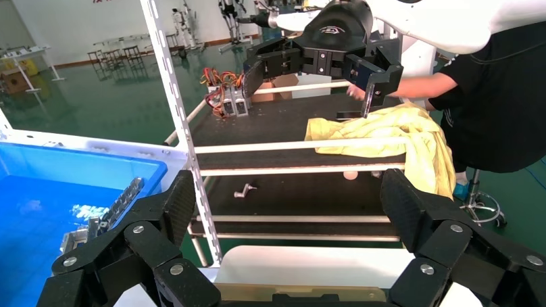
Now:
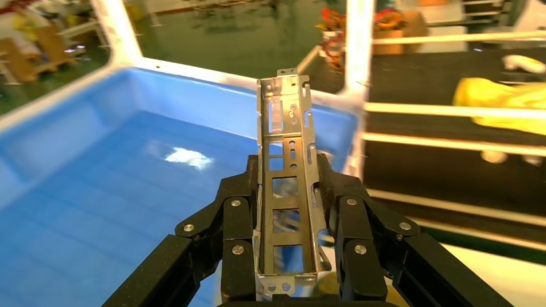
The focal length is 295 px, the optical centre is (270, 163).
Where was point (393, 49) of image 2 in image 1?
[268, 97]
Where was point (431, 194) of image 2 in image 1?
[307, 211]
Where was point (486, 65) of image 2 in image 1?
[330, 106]
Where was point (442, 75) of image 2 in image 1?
[301, 116]
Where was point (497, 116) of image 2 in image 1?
[326, 146]
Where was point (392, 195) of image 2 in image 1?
[276, 217]
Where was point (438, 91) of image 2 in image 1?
[295, 129]
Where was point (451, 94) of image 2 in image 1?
[304, 130]
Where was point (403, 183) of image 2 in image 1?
[286, 206]
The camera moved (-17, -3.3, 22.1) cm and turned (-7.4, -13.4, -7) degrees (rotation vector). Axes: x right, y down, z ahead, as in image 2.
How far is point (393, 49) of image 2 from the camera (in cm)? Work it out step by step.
Match in image 1: (268, 97)
Lens distortion: small
Without the rotation = (268, 97) rotated by (7.4, 13.4, 7) degrees = (351, 57)
Shift in x = 351 − 393 = -42 px
Pixels from centre = 351 − 270 = 81 px
Depth = (focal length × move right − pixels from centre × move ahead) ÷ shift = (295 × (-17) − 81 × 22.1) ÷ (-42) = (-5015 − 1790.1) ÷ (-42) = -6805.1 ÷ (-42) = 162.0 cm
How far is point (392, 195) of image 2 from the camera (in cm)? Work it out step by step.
Match in image 1: (276, 217)
Lens distortion: small
Without the rotation = (276, 217) rotated by (7.4, 13.4, 7) degrees = (341, 184)
Shift in x = 341 − 392 = -51 px
Pixels from centre = 341 − 270 = 71 px
Depth = (focal length × move right − pixels from centre × move ahead) ÷ shift = (295 × (-17) − 71 × 22.1) ÷ (-51) = (-5015 − 1569.1) ÷ (-51) = -6584.1 ÷ (-51) = 129.1 cm
